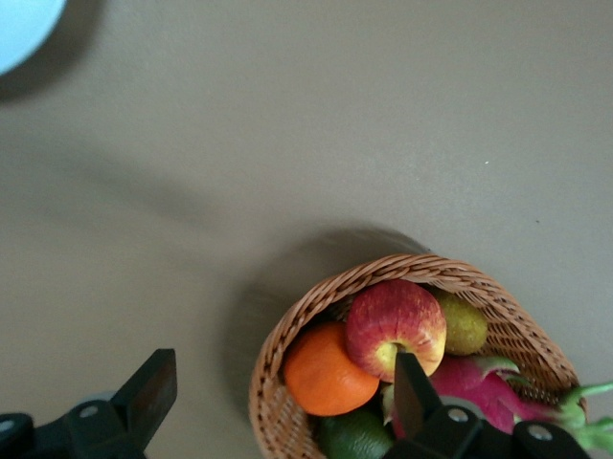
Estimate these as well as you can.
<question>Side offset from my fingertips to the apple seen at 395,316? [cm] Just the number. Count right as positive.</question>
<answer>6.6</answer>
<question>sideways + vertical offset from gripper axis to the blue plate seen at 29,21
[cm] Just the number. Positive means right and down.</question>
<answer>(-17.3, -19.3)</answer>
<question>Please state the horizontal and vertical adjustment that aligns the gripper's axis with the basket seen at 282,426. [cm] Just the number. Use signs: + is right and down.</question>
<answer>(-1.4, 11.6)</answer>
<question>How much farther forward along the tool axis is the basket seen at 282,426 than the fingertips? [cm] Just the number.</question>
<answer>14.2</answer>
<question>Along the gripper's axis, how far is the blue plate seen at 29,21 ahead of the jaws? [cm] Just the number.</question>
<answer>9.4</answer>
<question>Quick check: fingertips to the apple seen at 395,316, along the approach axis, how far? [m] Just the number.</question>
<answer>0.080</answer>
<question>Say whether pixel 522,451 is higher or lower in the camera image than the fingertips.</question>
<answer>lower</answer>
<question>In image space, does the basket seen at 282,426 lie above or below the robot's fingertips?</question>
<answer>below</answer>
